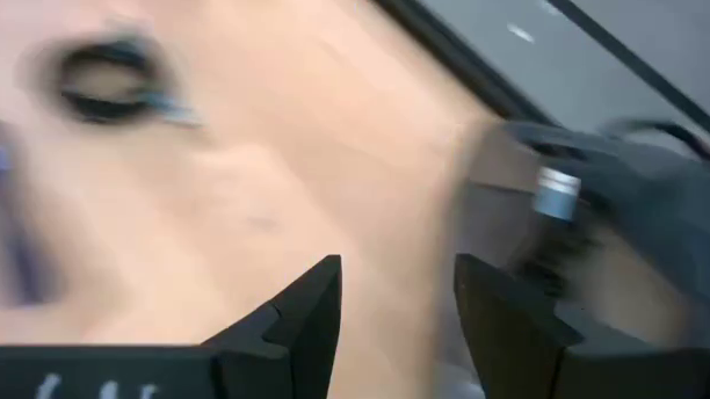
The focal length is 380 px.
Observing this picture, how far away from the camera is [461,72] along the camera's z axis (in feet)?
0.98

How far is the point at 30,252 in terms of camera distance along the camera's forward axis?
0.26 m

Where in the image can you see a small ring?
(109, 81)

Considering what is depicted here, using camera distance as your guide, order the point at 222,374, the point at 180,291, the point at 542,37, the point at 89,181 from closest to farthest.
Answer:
the point at 222,374 → the point at 180,291 → the point at 89,181 → the point at 542,37

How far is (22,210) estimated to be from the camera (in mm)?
267

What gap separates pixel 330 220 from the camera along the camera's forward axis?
0.27m

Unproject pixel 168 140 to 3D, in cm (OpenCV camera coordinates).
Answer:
(-14.0, -4.4, 28.2)

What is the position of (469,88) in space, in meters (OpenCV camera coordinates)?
(0.090, -0.087, 0.294)

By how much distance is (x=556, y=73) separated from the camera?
298mm

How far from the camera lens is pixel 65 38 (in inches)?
12.04

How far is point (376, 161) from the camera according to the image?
0.28 meters

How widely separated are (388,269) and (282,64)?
18.1cm

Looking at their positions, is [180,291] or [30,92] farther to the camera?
[30,92]

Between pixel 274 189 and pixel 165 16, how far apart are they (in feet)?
0.59

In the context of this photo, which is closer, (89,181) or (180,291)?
(180,291)

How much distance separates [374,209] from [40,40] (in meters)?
0.30

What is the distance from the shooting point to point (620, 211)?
0.723 feet

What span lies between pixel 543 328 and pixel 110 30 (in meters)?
0.38
